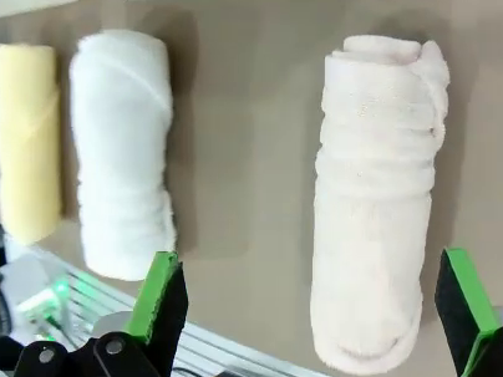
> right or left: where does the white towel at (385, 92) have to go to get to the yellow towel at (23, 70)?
left
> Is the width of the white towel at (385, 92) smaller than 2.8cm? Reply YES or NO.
NO
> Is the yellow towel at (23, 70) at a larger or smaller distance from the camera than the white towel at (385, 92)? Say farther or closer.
farther
